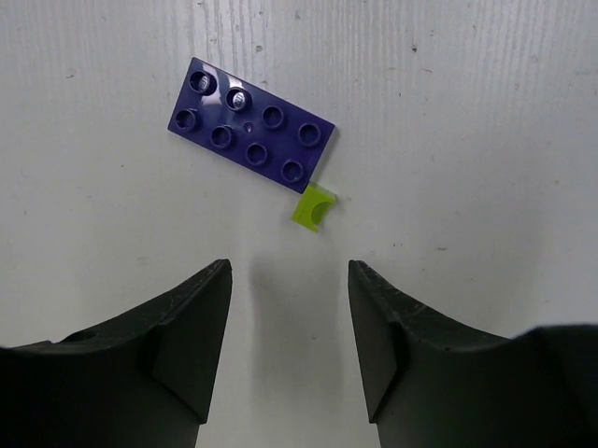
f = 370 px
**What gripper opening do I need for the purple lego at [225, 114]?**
31 millimeters.

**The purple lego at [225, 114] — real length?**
62 millimeters.

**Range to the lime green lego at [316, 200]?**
148 millimeters.

